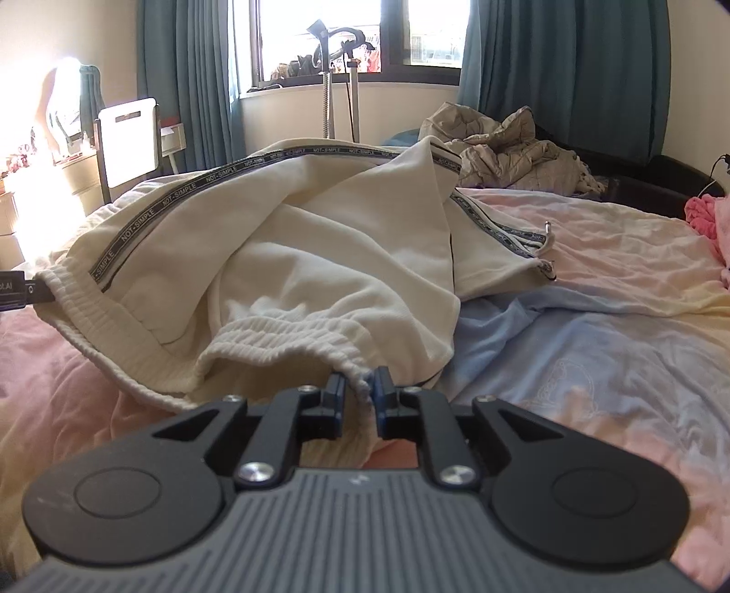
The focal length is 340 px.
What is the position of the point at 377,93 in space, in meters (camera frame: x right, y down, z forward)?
(0.104, -1.017, 1.516)

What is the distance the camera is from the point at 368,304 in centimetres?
19.3

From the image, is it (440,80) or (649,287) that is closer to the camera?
(649,287)

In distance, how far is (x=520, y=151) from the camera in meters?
1.09

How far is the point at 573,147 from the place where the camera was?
1.35 metres

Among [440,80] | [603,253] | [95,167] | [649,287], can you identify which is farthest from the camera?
[440,80]

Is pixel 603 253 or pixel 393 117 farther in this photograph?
pixel 393 117

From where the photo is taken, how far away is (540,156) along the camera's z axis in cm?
105.3

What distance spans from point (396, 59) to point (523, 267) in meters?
1.67

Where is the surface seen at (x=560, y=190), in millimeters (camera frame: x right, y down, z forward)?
(740, -377, 1037)

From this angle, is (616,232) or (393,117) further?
(393,117)

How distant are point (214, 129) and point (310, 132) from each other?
55.8 centimetres

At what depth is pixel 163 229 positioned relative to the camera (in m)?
0.23

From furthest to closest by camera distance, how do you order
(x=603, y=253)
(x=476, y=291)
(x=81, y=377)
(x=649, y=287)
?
(x=603, y=253)
(x=649, y=287)
(x=476, y=291)
(x=81, y=377)

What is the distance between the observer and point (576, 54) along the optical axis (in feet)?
3.59

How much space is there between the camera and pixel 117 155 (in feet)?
3.51

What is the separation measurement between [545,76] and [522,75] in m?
0.13

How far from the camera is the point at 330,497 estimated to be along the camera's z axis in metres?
0.05

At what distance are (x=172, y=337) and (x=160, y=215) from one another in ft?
0.33

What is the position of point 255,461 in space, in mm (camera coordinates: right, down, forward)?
(-20, 33, 59)

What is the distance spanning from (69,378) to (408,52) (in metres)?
1.93

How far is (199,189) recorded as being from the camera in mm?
261

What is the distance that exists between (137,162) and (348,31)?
3.423ft
